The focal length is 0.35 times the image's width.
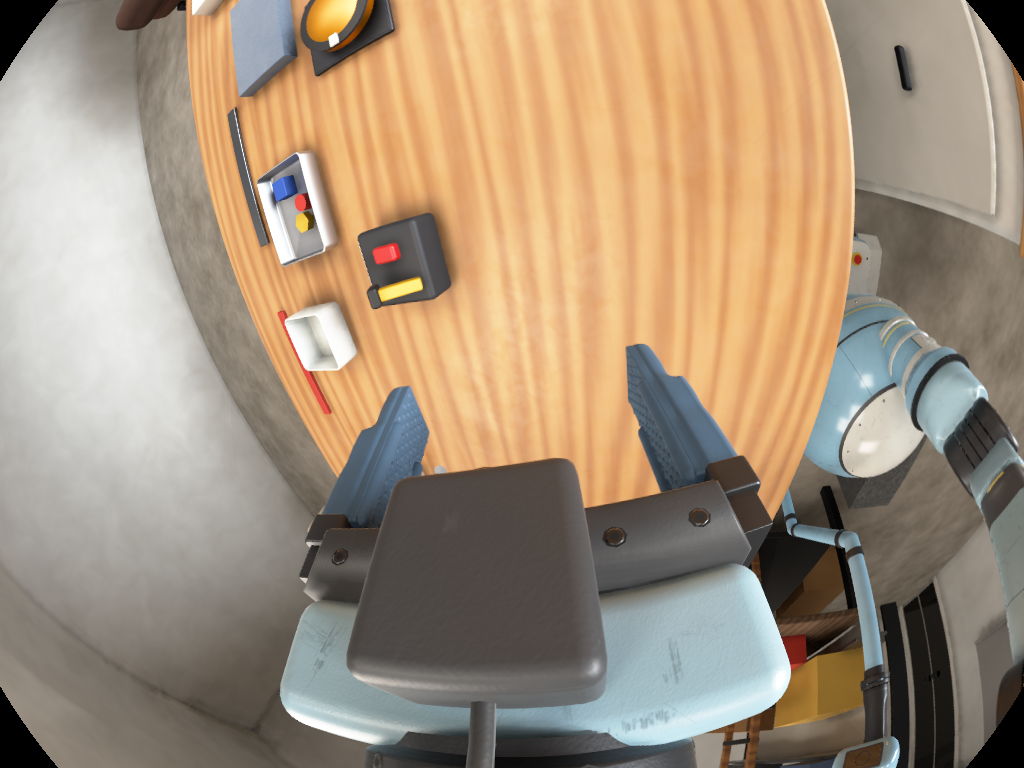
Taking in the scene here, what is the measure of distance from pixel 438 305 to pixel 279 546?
458.3 centimetres

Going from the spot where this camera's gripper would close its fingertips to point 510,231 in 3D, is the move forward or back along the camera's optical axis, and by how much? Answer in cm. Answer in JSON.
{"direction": "forward", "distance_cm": 25.4}

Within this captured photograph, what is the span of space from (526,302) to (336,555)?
16.60 inches

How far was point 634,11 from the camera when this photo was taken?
8.42 inches

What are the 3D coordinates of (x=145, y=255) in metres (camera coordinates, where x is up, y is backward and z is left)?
(1.206, -1.932, 3.439)

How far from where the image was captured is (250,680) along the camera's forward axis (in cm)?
250.6

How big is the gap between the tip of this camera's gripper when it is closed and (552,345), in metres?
0.335

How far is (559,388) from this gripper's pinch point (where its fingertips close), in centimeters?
36.8

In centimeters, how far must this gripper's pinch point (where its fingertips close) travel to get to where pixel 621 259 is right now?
30.2

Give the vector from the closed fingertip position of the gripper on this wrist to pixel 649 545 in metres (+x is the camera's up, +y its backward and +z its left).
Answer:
(-0.027, 0.099, -0.022)

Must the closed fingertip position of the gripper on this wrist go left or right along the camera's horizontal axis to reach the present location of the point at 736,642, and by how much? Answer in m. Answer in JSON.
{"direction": "right", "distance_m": 0.031}

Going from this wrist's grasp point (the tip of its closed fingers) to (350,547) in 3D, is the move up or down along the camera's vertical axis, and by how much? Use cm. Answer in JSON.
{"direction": "down", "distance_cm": 3.5}

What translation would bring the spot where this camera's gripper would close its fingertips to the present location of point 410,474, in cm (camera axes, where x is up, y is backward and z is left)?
(-3.3, 2.1, 4.5)

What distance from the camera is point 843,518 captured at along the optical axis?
4.911 ft

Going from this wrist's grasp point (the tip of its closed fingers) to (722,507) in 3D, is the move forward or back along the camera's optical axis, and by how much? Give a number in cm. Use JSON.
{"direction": "back", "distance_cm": 9.7}

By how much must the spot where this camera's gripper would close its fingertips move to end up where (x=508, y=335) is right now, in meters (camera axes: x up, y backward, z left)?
(0.071, -0.339, 0.009)

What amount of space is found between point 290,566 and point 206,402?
2326 mm

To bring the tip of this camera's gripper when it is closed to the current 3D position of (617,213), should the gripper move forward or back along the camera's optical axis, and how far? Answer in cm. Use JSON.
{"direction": "forward", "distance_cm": 20.2}

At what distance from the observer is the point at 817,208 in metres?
0.265

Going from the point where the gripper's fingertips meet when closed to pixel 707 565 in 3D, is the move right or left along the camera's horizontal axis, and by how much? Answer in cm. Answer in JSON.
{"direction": "right", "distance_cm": 3.2}
